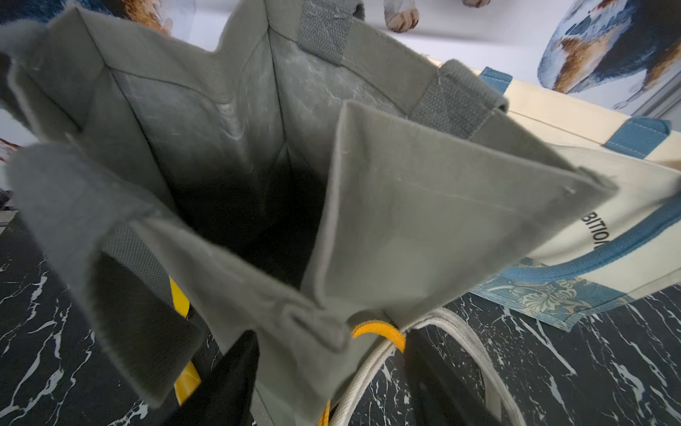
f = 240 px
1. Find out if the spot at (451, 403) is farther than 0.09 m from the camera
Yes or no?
No
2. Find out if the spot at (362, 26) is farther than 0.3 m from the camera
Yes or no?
No
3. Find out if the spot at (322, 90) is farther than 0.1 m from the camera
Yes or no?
Yes
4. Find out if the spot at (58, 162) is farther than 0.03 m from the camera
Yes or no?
Yes
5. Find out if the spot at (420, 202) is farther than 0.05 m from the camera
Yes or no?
Yes
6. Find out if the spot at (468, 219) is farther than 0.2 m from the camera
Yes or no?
No
